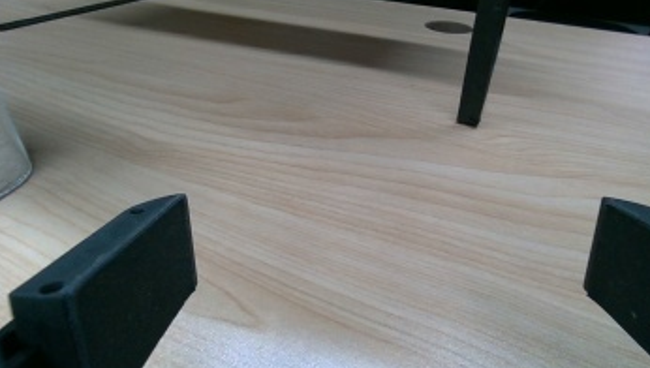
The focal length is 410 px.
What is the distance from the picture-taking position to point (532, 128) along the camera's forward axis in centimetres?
30.7

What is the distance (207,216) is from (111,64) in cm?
26.2

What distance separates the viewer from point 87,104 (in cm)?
33.3

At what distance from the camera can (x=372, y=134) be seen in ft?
0.974

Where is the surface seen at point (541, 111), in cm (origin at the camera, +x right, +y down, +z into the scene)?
(18.4, -6.1, 33.2)

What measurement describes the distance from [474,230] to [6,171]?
0.842 ft

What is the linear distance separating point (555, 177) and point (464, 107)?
83 mm

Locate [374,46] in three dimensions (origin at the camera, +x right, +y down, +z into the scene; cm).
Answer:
(5.8, -15.9, 46.5)

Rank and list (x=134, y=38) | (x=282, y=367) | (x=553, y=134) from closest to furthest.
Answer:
(x=282, y=367) < (x=553, y=134) < (x=134, y=38)

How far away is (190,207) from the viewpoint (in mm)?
227

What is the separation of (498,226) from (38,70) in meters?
0.412

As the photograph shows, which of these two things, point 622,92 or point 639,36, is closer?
point 622,92

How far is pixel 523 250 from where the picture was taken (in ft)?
0.659

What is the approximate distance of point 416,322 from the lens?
0.554 feet

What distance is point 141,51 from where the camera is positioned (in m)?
0.432

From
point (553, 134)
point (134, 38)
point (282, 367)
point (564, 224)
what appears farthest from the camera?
point (134, 38)

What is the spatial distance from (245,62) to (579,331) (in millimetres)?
359

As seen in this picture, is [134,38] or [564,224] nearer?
[564,224]

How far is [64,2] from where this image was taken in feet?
1.941

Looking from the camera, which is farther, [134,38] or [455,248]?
[134,38]

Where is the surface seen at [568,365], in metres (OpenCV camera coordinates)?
(0.094, 0.070, 0.151)

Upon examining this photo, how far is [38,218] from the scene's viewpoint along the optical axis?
22.2cm

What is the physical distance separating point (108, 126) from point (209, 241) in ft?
0.504
